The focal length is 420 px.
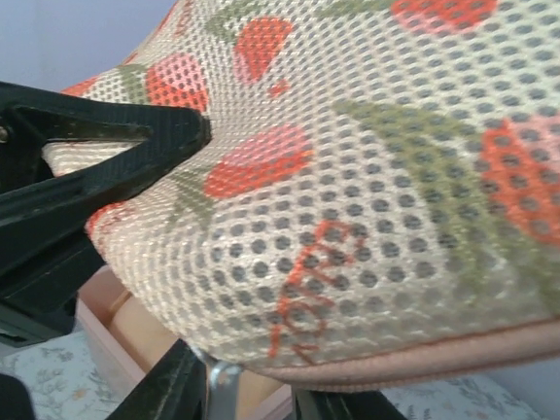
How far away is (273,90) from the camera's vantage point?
0.104 m

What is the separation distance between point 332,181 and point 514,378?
648mm

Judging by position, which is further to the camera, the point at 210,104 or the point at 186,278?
the point at 210,104

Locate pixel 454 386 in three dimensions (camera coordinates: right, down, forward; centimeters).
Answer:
(23.7, 24.1, 58.6)

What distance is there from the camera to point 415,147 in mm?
68

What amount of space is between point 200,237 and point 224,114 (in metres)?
0.052

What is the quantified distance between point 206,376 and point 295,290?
0.074 ft

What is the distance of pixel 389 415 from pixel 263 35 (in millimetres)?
96

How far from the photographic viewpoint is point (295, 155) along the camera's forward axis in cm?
7.9

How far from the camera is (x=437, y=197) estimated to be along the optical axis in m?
0.062

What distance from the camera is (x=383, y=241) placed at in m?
0.062

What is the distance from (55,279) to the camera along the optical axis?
12.2 cm

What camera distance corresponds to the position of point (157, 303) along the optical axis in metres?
0.077

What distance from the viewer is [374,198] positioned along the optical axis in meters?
0.065

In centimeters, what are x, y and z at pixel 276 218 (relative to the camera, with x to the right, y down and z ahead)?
(-0.1, 0.1, 7.0)

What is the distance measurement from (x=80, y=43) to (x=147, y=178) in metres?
0.505

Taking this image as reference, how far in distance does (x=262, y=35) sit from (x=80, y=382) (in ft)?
1.829

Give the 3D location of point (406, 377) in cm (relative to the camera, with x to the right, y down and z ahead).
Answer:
(1.9, 2.5, 6.4)

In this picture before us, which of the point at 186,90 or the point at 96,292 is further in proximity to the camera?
the point at 96,292

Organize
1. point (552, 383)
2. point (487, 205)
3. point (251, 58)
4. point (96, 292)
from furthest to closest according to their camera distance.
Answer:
point (552, 383) > point (96, 292) > point (251, 58) > point (487, 205)

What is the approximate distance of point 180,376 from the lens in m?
0.067

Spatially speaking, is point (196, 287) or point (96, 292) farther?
point (96, 292)

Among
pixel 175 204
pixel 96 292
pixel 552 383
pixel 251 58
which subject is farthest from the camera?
pixel 552 383
